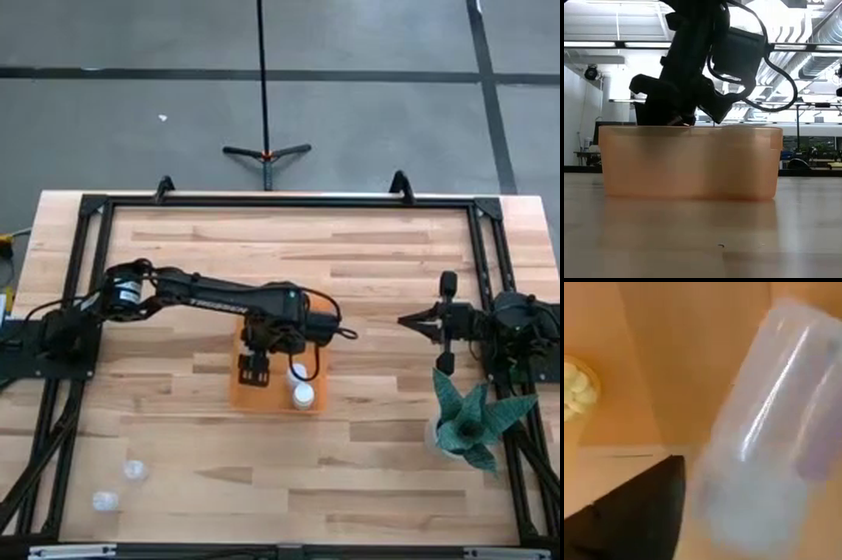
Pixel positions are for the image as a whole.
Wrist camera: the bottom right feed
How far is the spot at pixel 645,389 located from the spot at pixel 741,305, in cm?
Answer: ~4.8 centimetres
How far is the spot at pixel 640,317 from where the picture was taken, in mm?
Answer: ~128 millimetres
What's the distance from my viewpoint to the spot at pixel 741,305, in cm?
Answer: ~12.1 centimetres
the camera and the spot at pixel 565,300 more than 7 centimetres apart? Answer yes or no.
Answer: yes
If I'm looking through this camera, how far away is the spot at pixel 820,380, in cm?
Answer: ~10.4 centimetres
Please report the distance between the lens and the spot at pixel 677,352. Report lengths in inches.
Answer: ~5.3 inches
